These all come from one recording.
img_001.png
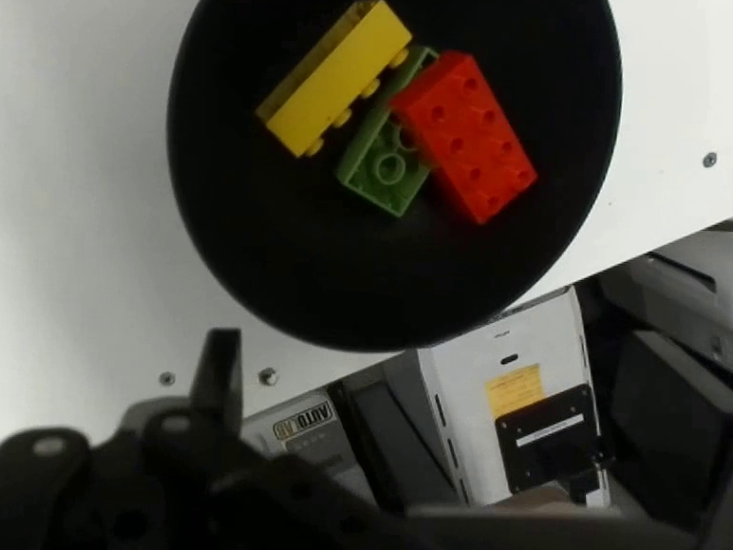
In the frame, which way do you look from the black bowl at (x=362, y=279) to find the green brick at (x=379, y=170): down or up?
Up

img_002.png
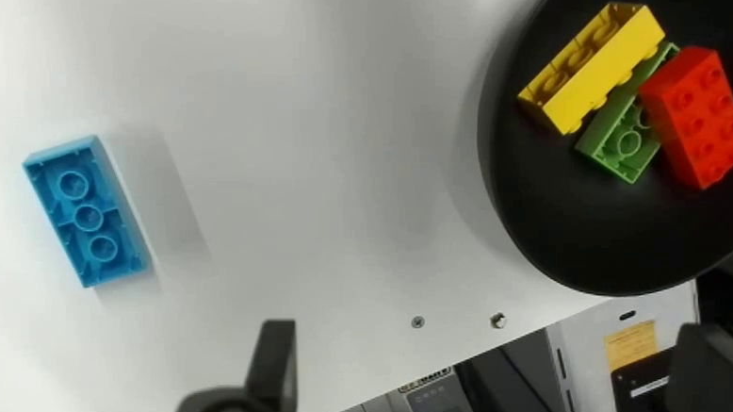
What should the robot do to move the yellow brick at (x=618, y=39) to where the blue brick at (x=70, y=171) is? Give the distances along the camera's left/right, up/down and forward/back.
25.5 cm left, then 6.4 cm down, then 0.9 cm back

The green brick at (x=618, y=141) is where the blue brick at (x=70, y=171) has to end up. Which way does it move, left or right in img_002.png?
Right

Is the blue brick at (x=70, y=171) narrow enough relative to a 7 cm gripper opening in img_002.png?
Yes

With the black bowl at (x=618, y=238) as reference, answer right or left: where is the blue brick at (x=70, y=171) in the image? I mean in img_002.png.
Left

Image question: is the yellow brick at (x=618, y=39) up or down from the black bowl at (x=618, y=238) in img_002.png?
Up

